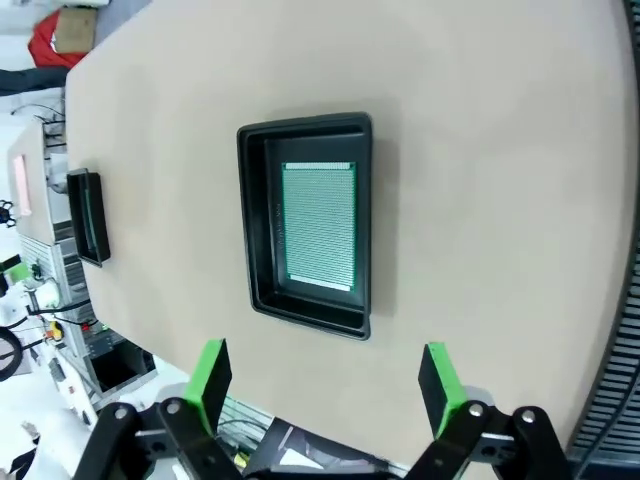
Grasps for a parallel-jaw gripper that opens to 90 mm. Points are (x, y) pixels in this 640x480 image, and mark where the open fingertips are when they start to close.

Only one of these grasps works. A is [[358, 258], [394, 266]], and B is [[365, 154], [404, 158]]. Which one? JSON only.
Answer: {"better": "A", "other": "off_balance"}

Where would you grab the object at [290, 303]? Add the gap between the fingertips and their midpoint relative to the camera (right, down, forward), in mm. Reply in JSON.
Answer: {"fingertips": [[356, 226], [390, 230]], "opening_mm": 32, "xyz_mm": [46, -19, 306]}

